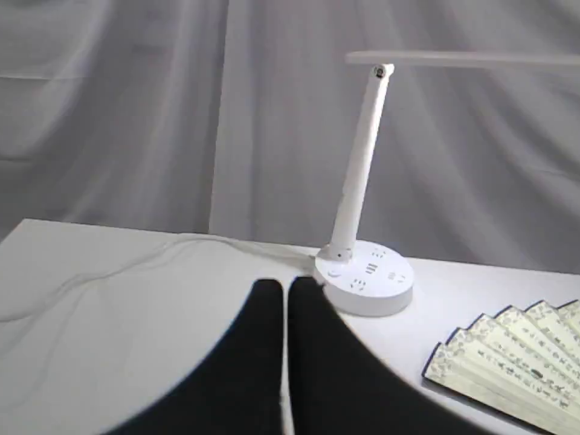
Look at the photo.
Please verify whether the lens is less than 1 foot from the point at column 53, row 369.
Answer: Nope
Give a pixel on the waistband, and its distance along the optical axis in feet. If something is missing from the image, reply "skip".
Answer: skip
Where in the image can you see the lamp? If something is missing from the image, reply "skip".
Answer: column 361, row 168
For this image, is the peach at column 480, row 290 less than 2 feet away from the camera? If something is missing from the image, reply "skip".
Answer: skip
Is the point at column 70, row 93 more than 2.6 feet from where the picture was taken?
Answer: Yep
